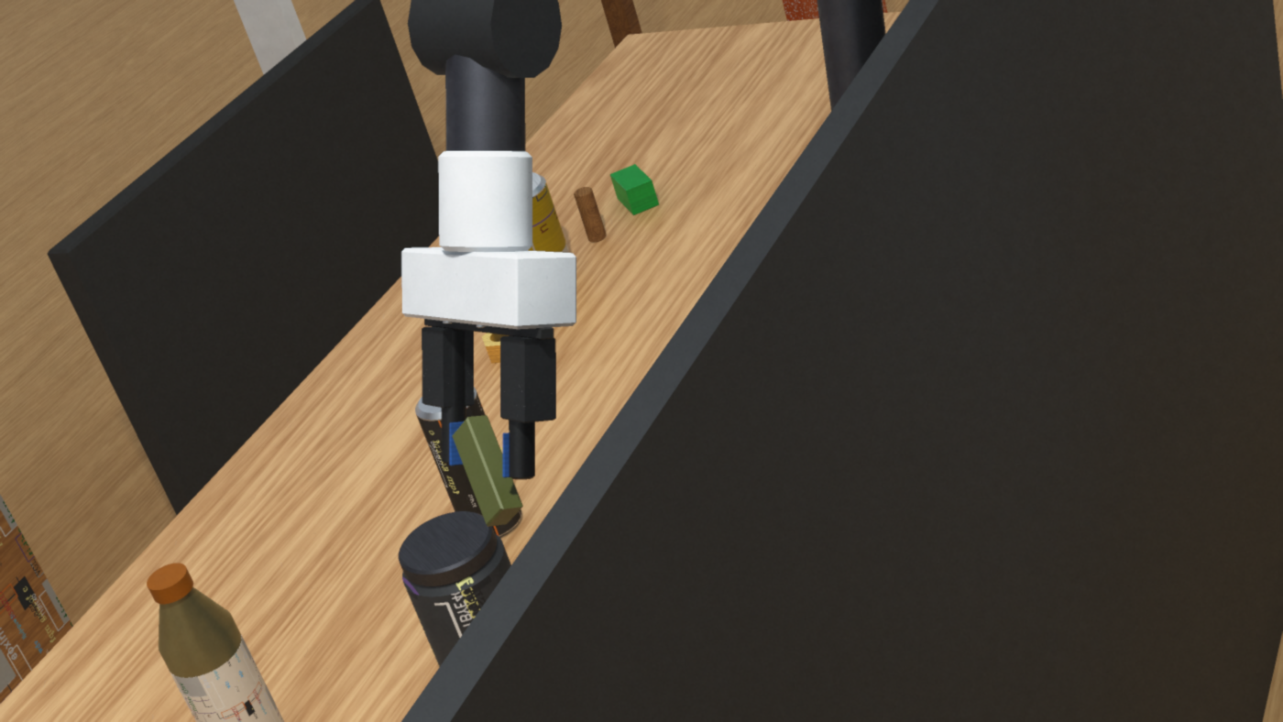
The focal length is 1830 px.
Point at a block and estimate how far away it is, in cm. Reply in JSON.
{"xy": [487, 471], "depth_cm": 102.6}
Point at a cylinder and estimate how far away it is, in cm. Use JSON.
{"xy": [589, 214], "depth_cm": 195.6}
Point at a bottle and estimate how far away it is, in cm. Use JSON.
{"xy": [207, 653], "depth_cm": 131.1}
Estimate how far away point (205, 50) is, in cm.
530.2
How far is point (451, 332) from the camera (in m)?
1.051
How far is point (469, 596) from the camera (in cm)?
130.0
